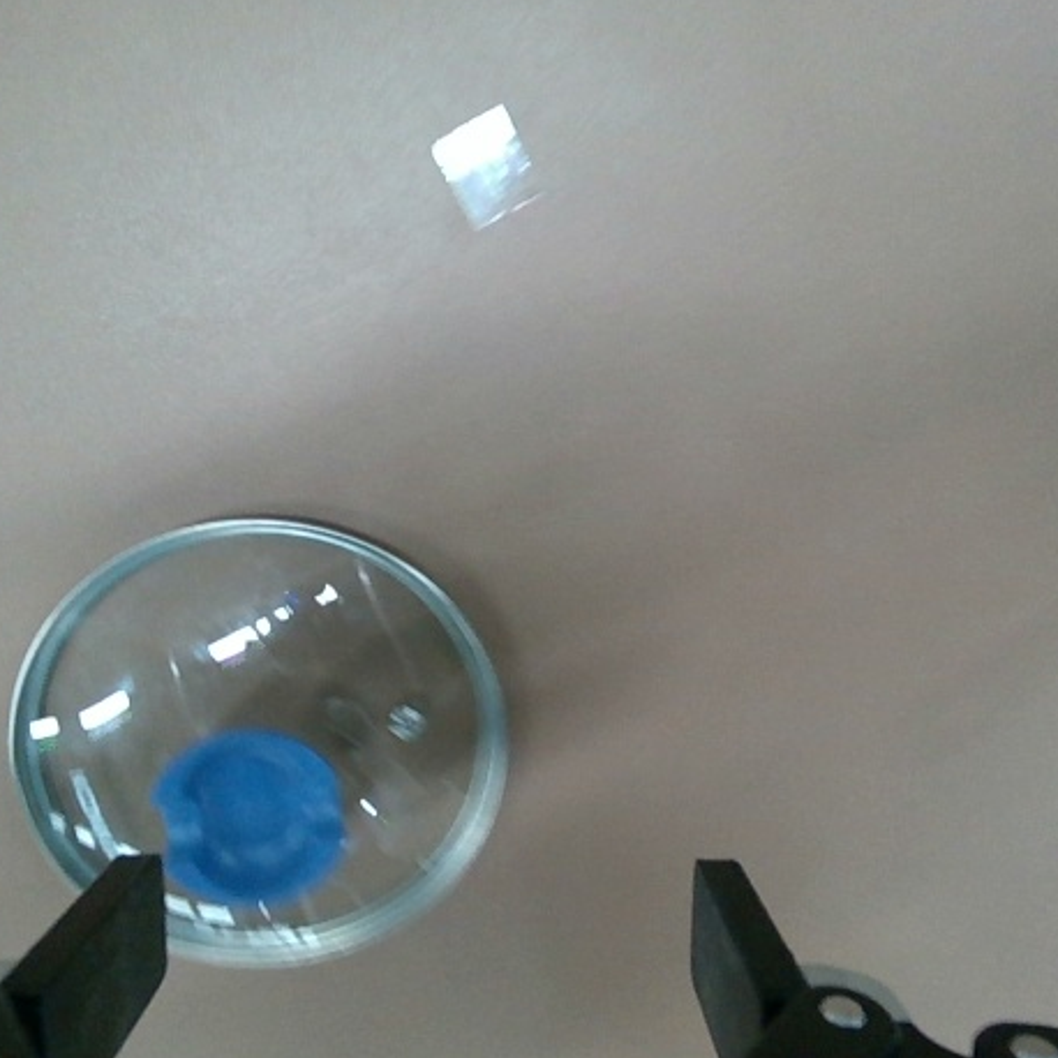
From the image, the width of the lid is estimated at 6.8 inches.
The camera sees the lid at a depth of 12.6 inches.
